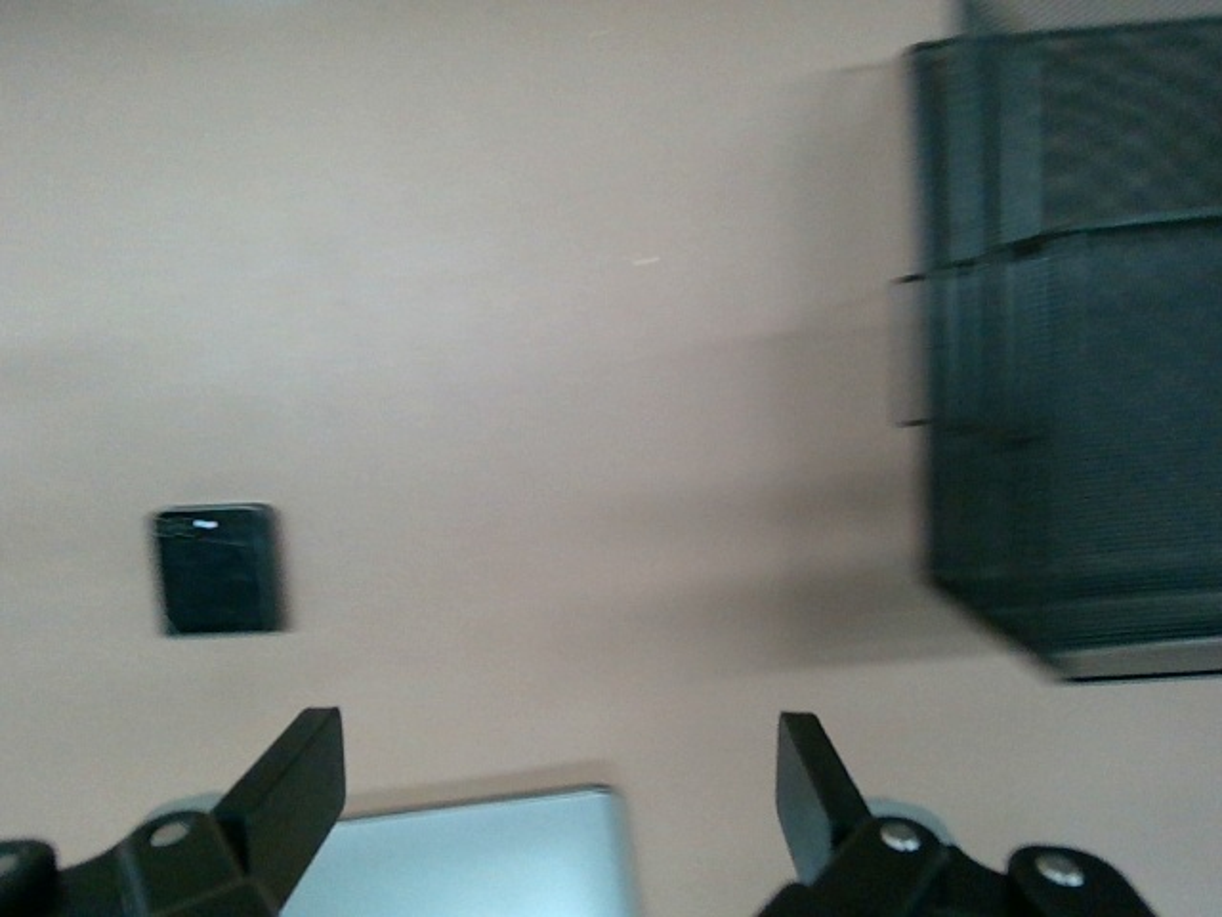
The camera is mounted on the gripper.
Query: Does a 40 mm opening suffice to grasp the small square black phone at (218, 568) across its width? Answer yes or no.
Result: no
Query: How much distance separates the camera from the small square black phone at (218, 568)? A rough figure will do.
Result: I'd say 462 mm.
